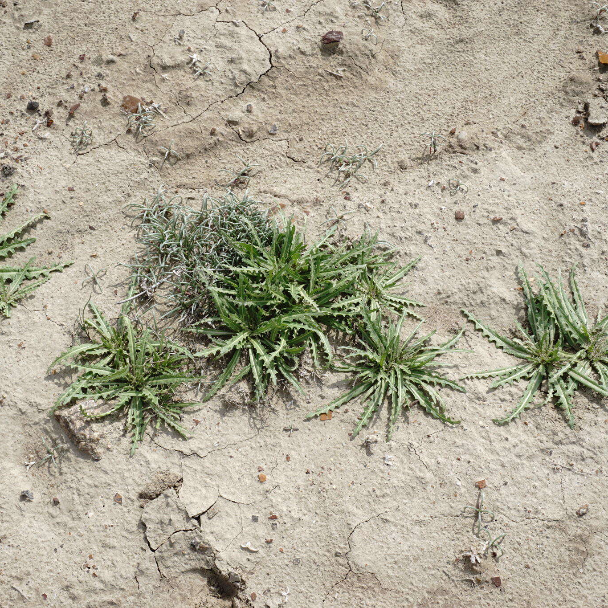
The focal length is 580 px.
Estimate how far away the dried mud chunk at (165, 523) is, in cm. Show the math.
Edges: (149, 546), (196, 521)
Real size ~ 21.7 cm
Size in pixels = sqrt((196 - 149)**2 + (546 - 521)**2) = 53 px
Distance = focal length * real size / size in pixels = 580 * 21.7 / 53 = 237.5 cm
